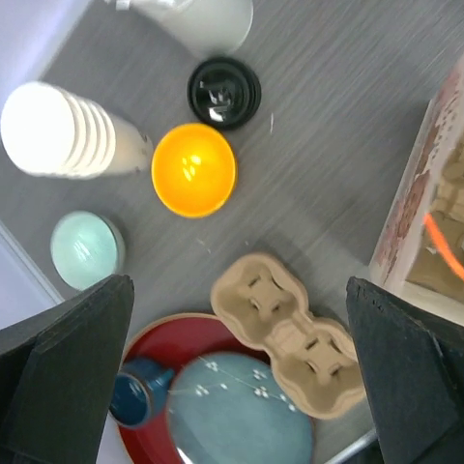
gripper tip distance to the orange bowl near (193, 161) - 0.368 m
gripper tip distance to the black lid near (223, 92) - 0.363 m
